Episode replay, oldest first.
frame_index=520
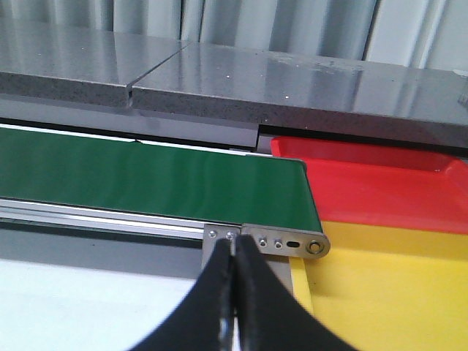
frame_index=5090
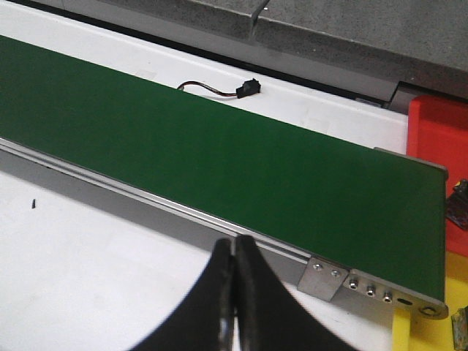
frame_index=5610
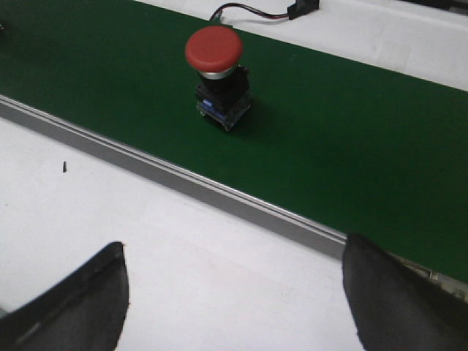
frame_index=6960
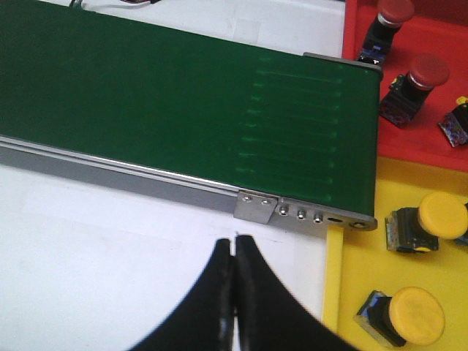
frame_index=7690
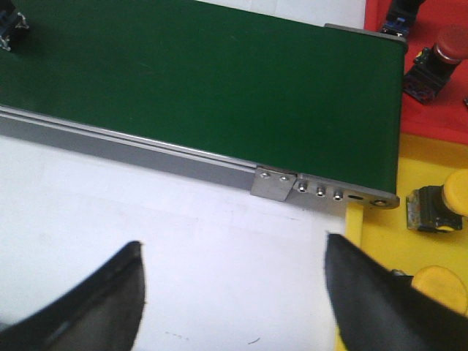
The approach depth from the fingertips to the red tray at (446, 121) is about 27.6 centimeters.
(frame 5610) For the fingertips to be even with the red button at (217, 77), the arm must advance 14.4 centimeters.
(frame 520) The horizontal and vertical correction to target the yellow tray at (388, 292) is 15.0 centimeters to the right and 17.0 centimeters down.
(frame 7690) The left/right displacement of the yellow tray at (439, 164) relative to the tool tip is 20.2 centimeters to the right.
